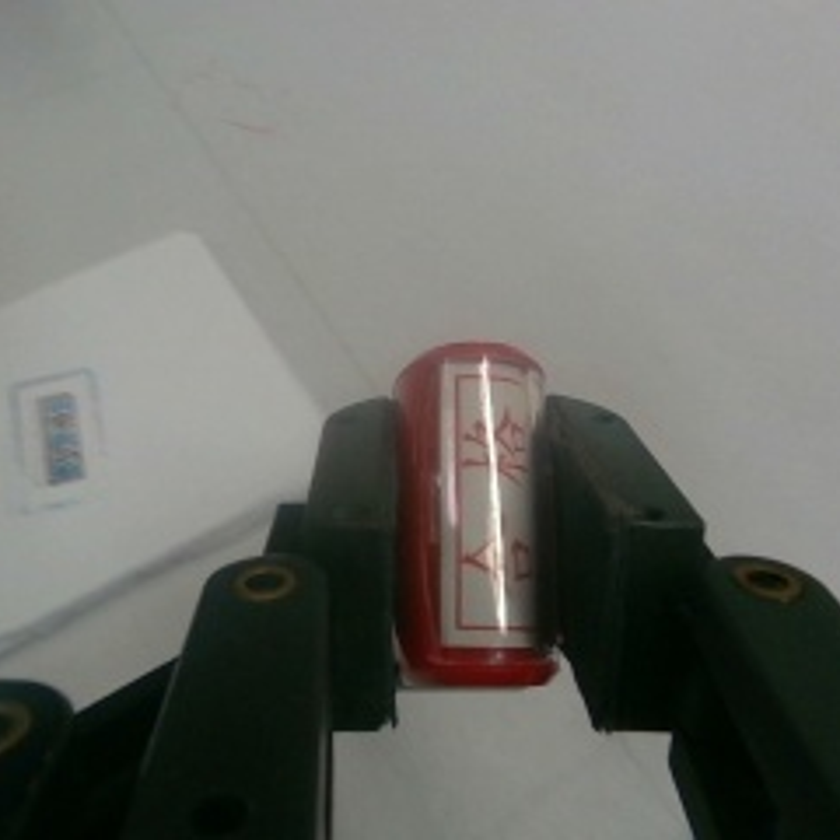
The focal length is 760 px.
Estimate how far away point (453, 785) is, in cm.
18.4
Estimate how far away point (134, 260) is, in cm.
25.4
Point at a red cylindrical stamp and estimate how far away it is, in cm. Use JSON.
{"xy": [470, 635], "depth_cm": 8.9}
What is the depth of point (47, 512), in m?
0.21
